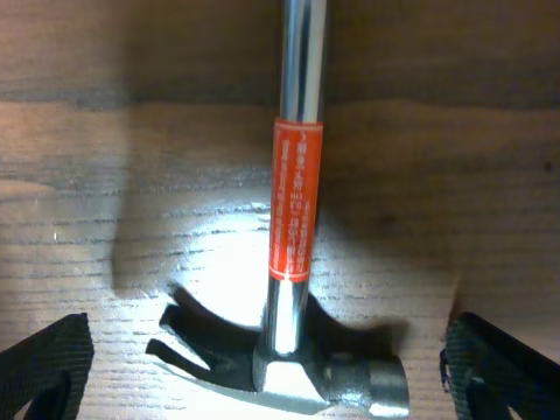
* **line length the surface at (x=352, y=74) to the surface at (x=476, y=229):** 1.8 inches
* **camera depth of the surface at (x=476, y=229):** 3.6 inches
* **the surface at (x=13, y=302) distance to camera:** 4.3 inches
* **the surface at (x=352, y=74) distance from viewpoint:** 3.2 inches
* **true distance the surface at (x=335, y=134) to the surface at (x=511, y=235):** 1.9 inches
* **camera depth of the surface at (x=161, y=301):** 4.2 inches
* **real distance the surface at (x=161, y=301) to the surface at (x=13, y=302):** 1.9 inches
